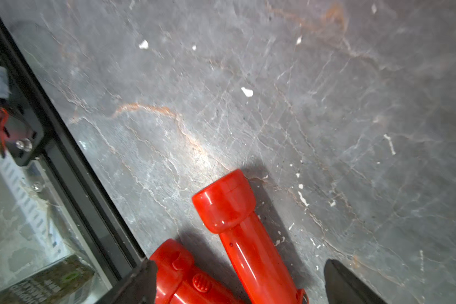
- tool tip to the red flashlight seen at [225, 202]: 2 in.
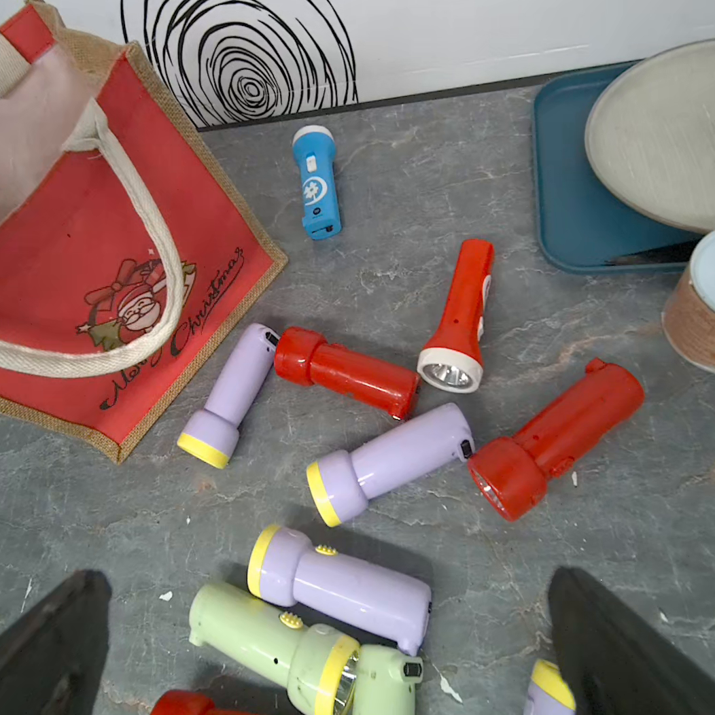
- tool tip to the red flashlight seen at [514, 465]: 9 in.
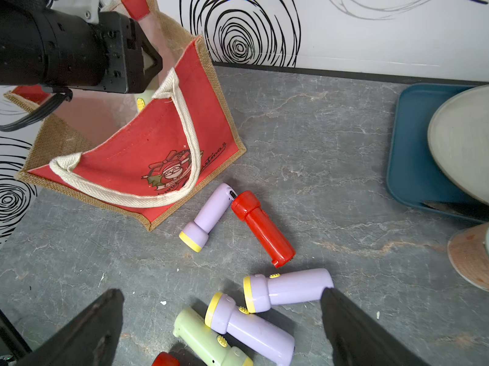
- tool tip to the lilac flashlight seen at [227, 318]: 9 in.
